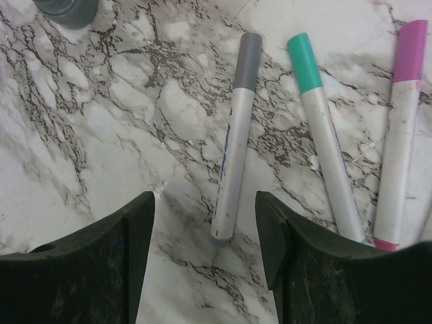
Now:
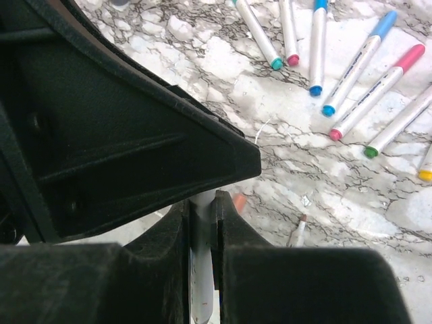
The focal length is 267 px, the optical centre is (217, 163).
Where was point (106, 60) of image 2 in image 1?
moved
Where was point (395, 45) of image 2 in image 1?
out of view
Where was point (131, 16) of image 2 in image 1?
[92, 59]
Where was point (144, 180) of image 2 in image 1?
out of view
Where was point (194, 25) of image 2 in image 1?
[211, 112]
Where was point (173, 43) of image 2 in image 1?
[167, 140]
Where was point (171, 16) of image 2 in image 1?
[170, 81]
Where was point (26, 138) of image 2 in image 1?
out of view
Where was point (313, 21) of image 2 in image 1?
out of view
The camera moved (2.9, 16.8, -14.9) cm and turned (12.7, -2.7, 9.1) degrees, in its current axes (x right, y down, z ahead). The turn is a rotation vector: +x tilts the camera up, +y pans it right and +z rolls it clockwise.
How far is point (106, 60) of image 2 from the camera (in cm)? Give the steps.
Match in image 1: it moved, so can't triangulate
Depth by eye ~ 7.5 cm
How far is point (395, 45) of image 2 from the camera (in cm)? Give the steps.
Match in image 1: out of view, so can't triangulate
Depth by eye ~ 26.8 cm
